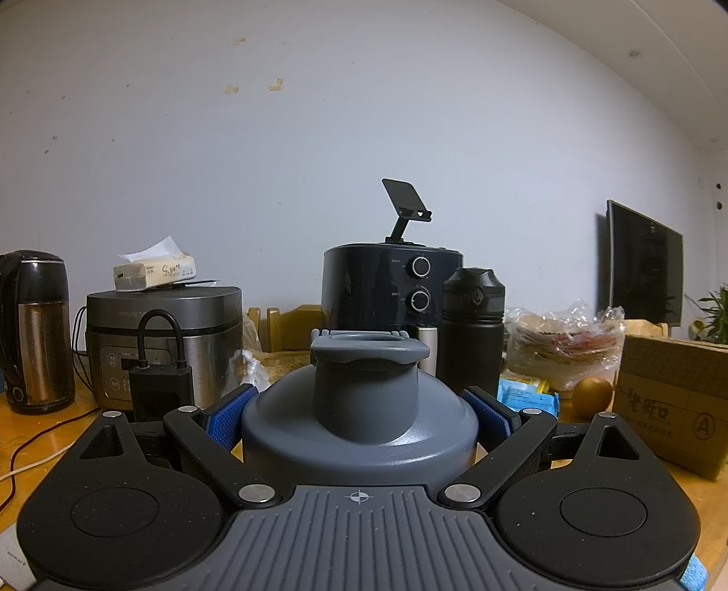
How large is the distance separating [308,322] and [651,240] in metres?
1.692

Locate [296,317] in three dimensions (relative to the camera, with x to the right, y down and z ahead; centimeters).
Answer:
(-17.9, 5.7, 91.2)

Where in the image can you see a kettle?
(31, 331)

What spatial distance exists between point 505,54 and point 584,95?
517mm

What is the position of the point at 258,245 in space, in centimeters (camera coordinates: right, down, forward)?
(-29.5, -14.2, 93.7)

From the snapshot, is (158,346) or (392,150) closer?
(158,346)

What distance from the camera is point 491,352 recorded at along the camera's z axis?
348 millimetres

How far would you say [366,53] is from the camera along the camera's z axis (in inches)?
38.77

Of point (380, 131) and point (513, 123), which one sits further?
point (513, 123)

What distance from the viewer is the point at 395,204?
1.969 ft

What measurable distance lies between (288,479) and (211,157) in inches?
39.72

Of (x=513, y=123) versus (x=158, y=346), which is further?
(x=513, y=123)

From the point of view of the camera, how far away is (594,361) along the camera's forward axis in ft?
1.772

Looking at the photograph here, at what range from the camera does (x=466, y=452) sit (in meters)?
0.097

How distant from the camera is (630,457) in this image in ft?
0.205

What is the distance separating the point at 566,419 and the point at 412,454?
588 millimetres

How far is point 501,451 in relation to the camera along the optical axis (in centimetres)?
7.7

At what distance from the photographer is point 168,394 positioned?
1.035 feet
